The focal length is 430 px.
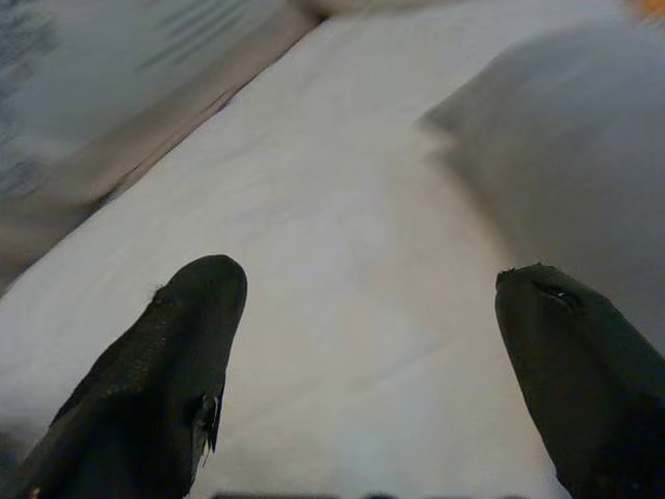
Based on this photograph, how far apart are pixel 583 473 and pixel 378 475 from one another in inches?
9.67

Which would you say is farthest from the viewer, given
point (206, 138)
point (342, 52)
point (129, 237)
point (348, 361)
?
point (342, 52)

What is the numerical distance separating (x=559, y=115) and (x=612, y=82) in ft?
0.110

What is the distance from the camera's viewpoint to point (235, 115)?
31.23 inches

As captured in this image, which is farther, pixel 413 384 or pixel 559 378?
pixel 413 384

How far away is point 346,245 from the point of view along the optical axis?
17.70 inches

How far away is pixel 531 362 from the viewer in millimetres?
88

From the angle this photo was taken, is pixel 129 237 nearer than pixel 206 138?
Yes

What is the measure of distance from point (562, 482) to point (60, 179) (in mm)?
690

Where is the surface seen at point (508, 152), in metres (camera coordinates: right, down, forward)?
(0.126, -0.072, 0.314)

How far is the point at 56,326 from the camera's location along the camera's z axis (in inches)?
18.62

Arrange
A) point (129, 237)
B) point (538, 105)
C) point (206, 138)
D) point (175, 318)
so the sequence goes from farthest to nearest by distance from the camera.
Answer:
point (206, 138), point (129, 237), point (538, 105), point (175, 318)

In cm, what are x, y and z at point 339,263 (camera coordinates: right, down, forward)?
(0.3, 1.3, 43.3)

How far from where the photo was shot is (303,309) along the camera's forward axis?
0.402m

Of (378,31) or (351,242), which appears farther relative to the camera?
(378,31)

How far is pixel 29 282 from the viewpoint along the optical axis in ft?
1.799

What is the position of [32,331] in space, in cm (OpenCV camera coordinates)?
(-33.9, 8.9, 47.9)

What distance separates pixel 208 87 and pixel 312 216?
480mm

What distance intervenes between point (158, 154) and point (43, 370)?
397 millimetres

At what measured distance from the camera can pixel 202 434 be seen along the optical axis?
7.6cm

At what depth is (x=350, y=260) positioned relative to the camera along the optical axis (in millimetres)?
433

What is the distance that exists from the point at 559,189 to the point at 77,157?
0.631 meters

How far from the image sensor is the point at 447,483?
0.274 metres
